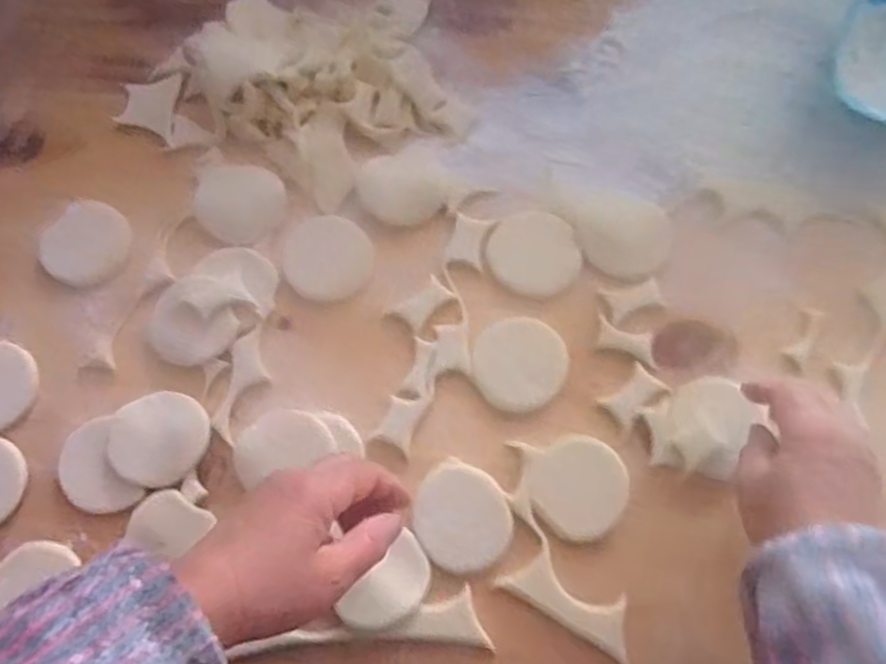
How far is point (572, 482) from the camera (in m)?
0.498
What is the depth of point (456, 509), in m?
0.488
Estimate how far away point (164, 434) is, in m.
0.509
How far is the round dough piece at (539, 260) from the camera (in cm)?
55.1
